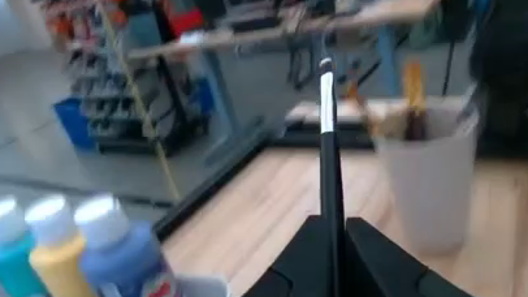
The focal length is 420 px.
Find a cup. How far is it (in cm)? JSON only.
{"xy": [429, 164], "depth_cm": 33.9}
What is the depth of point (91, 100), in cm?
313.1
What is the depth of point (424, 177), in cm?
34.7
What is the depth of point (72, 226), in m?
0.288
